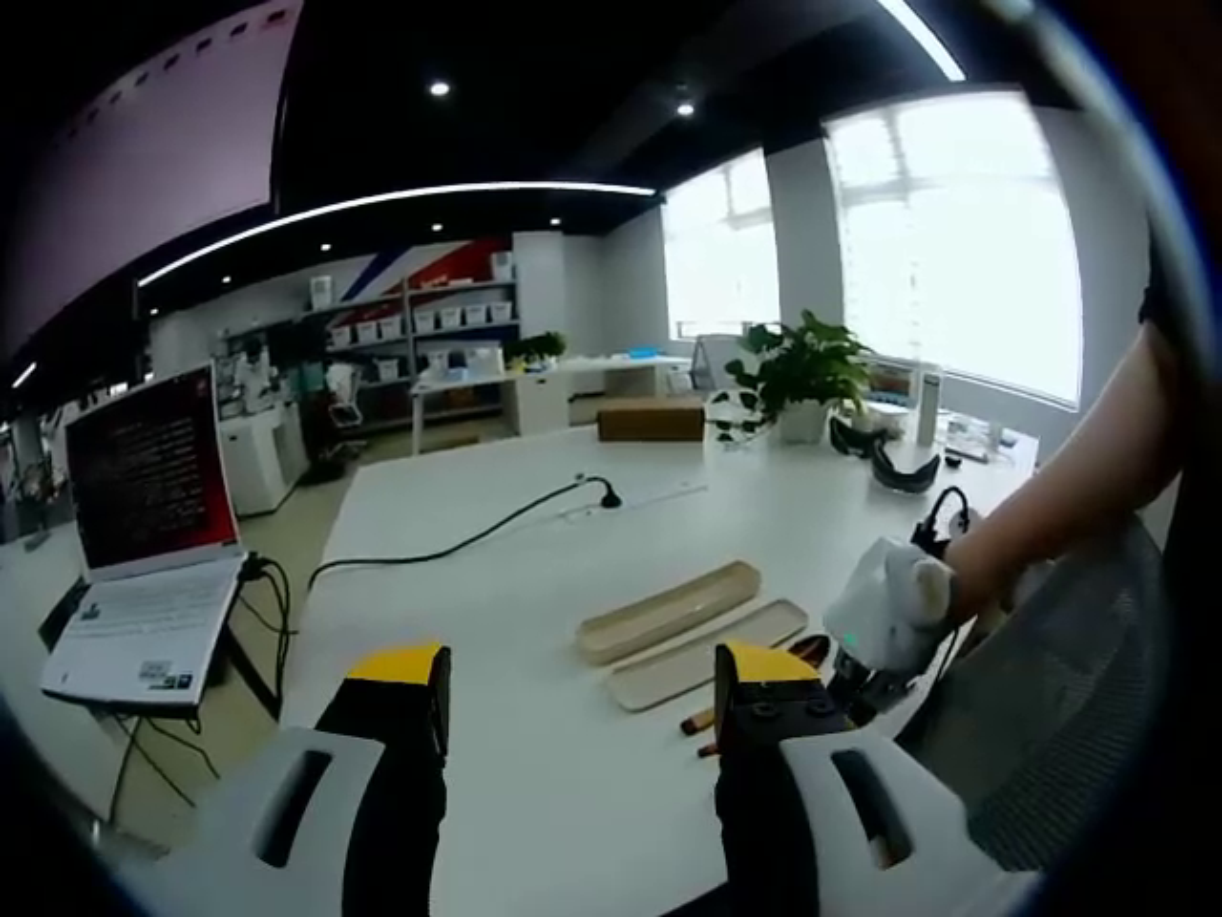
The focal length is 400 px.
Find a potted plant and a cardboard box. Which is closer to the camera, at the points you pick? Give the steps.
Potted plant: pixel (808, 373), depth ≈ 97.1 cm
Cardboard box: pixel (631, 419), depth ≈ 112.5 cm
Depths: 97.1 < 112.5
Closer to the camera: potted plant
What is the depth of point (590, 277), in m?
5.971
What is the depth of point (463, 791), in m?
0.230
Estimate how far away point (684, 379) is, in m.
3.262
